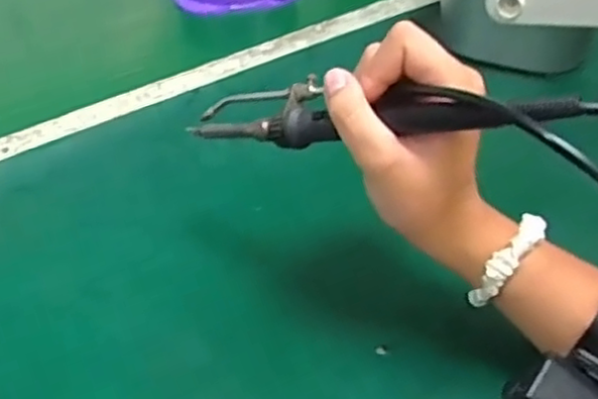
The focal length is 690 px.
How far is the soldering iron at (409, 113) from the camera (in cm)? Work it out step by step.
Opposite edges: (199, 137), (577, 100)
Actual size across the view ~ 18.4 cm
Apparent size = sqrt((577 - 199)**2 + (137 - 100)**2) = 380 px
Distance = focal length * actual size / apparent size = 690 * 18.4 / 380 = 33.4 cm
